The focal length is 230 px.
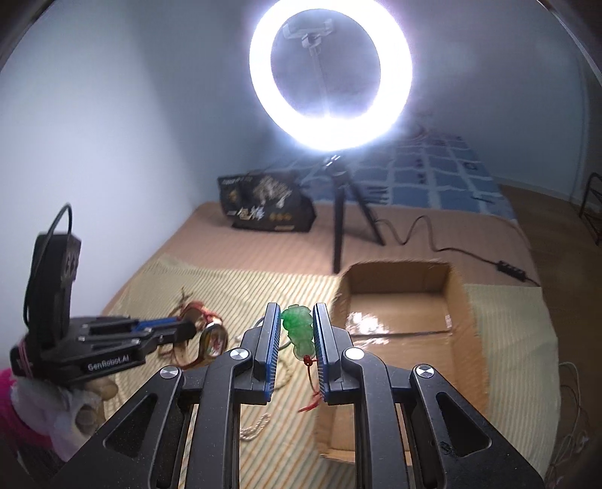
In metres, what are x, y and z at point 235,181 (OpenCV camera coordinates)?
(-0.147, -0.165, 0.527)

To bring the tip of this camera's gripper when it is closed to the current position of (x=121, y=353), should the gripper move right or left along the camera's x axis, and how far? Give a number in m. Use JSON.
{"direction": "left", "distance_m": 0.113}

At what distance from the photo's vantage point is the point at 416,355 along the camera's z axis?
0.247 metres

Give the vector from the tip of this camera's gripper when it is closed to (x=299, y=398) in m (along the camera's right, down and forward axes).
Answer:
(0.002, 0.149, 0.117)

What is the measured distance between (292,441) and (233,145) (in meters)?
0.956

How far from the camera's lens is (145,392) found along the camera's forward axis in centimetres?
4.9

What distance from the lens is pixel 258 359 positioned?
72 mm

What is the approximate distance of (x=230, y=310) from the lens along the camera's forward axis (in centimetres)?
38.8

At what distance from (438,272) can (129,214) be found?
73.3 cm

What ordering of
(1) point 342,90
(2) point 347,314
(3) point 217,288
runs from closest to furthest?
1. (1) point 342,90
2. (2) point 347,314
3. (3) point 217,288

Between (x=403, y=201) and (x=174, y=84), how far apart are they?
31.92 inches

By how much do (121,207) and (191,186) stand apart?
26.8 cm

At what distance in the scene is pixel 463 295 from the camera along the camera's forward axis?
23.7 cm

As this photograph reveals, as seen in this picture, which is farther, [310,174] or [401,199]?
[310,174]

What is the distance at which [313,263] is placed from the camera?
0.443 metres

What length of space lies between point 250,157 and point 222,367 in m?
1.018

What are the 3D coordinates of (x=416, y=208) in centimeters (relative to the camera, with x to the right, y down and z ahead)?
(29.4, -10.0, 50.7)

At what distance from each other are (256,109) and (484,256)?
104.9cm

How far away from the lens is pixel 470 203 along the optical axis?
1.622 ft

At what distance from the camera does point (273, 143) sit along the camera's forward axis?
3.578 ft

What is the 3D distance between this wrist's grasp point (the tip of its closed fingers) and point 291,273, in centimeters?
30.4

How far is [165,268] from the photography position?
52.8 cm

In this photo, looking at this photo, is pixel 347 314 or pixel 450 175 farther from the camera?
pixel 450 175

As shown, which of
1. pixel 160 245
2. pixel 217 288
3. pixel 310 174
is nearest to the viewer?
pixel 217 288

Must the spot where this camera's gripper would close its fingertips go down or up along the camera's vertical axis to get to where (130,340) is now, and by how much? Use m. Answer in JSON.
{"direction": "down", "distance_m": 0.027}

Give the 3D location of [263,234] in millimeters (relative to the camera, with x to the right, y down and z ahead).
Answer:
(-80, -38, 561)

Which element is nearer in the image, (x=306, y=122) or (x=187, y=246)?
(x=306, y=122)
